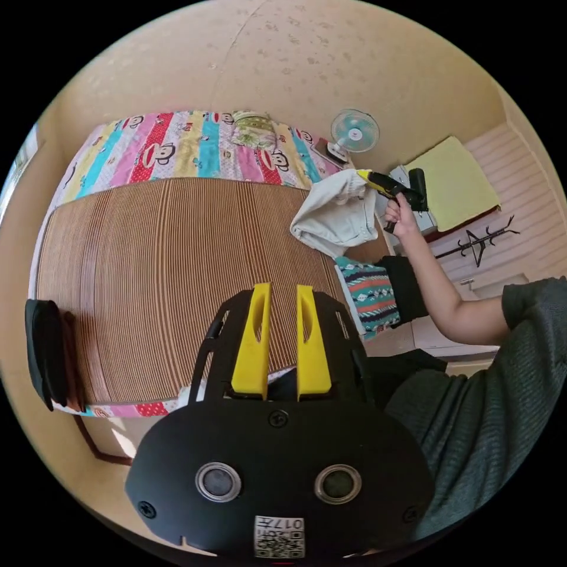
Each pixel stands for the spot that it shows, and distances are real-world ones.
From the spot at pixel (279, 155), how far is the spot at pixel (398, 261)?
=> 90 centimetres.
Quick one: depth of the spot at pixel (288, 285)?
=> 62 centimetres.
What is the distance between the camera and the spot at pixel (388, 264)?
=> 73 centimetres.
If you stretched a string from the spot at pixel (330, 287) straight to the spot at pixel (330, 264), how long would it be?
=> 11 centimetres.
